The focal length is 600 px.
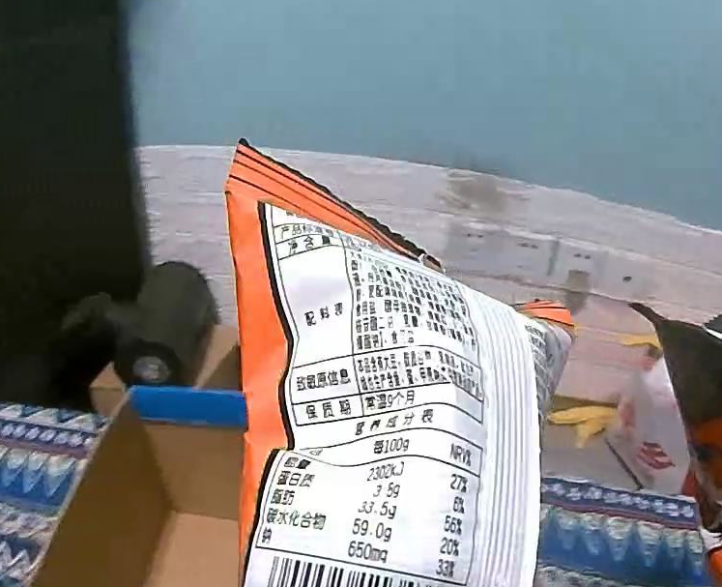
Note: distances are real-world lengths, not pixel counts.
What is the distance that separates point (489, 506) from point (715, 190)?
0.915 metres

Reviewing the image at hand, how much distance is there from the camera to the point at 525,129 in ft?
2.682

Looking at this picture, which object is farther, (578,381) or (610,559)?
(578,381)

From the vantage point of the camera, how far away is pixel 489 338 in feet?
0.310

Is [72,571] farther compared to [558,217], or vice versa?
[558,217]

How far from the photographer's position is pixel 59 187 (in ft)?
2.333

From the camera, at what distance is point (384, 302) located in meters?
0.091

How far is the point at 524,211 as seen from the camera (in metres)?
0.879

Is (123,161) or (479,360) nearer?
(479,360)

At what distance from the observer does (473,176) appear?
86.5 cm

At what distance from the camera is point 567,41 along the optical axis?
2.428 ft

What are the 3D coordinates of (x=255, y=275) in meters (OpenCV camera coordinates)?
(-0.017, -0.003, 0.096)

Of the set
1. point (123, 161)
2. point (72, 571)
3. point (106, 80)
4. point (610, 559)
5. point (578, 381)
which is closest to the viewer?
point (72, 571)

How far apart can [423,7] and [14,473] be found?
0.729 meters

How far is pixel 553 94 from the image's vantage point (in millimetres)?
784

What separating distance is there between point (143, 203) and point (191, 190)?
0.305 ft

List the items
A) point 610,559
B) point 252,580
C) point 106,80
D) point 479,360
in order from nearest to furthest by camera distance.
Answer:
point 252,580, point 479,360, point 610,559, point 106,80

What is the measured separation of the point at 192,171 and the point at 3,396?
452 millimetres

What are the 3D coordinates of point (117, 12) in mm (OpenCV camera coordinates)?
(-343, -437, 756)

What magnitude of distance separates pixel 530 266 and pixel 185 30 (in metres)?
0.640

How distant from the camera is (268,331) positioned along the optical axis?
0.302ft

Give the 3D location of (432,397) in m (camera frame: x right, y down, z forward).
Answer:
(0.010, 0.014, 0.082)
